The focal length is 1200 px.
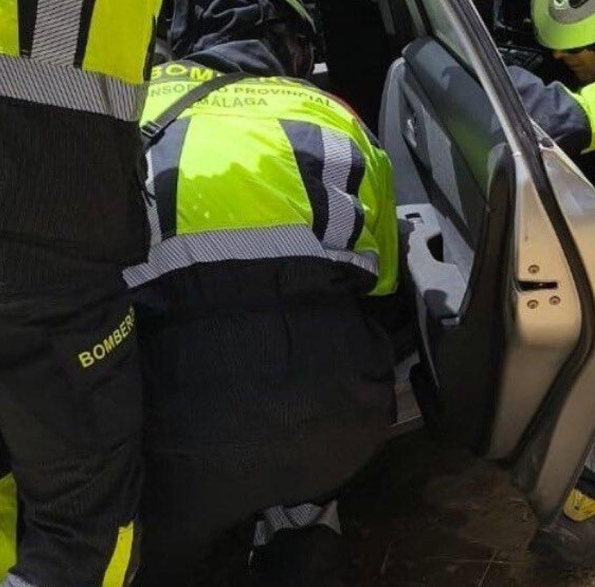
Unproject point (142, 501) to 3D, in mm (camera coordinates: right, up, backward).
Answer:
(-294, -395, -2368)

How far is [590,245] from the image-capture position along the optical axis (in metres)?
2.09

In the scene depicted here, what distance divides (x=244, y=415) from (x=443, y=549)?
869 mm

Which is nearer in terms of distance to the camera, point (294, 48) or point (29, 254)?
point (29, 254)

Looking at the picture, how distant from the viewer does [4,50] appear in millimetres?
1856

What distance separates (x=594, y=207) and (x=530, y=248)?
132mm

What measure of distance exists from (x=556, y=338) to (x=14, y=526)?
1.07 m

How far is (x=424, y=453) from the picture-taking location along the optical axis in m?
3.19

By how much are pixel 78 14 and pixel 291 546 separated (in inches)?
48.3

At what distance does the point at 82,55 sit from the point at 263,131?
0.51m

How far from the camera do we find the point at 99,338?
2.05m

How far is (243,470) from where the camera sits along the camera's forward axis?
2.30m

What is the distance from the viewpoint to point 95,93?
190 centimetres

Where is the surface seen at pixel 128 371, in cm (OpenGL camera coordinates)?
(-29, -13, -213)

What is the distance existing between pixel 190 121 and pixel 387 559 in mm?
1184

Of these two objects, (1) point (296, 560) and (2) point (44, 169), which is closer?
(2) point (44, 169)

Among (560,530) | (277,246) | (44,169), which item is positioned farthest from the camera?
(560,530)

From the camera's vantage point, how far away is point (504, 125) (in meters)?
2.07

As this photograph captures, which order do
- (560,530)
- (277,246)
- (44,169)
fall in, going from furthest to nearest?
(560,530), (277,246), (44,169)

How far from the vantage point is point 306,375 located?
2.27m

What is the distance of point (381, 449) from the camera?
315cm

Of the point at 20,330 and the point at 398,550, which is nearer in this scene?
the point at 20,330

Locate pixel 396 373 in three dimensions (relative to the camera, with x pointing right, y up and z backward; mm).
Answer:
(224, -180, -2718)
